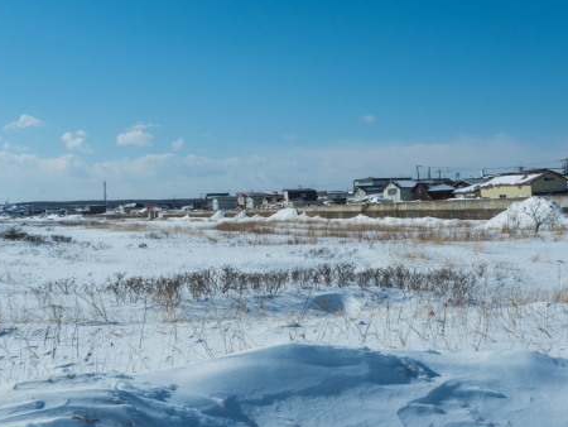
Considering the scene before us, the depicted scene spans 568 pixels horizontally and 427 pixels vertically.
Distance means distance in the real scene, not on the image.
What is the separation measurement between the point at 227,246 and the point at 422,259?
10152mm

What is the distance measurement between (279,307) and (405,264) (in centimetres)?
699

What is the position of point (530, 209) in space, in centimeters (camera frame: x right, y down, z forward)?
(1465, -30, 2971)

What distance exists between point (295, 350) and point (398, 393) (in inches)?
30.6

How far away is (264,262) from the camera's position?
54.7 ft

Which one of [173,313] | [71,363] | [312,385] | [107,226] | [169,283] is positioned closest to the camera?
[312,385]

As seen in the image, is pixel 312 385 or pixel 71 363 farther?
pixel 71 363

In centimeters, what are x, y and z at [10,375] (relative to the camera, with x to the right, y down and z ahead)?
(-253, 149, 463)

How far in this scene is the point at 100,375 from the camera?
3.62 m

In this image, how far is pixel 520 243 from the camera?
21162mm

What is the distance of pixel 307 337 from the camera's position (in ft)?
20.3

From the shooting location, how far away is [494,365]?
12.8 feet

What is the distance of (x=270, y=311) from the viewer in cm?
923

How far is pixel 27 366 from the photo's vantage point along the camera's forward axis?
494 centimetres

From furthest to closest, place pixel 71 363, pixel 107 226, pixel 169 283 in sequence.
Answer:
pixel 107 226
pixel 169 283
pixel 71 363

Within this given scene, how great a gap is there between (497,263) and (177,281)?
31.1 ft

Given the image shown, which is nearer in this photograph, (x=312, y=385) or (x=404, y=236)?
(x=312, y=385)

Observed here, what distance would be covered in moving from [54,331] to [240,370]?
13.7 ft

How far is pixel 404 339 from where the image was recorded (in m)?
5.92

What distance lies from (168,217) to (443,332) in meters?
73.1

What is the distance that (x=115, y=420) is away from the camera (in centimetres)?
280

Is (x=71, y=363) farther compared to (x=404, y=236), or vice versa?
(x=404, y=236)

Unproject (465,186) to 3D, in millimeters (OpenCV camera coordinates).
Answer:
(28444, -4341, 78086)
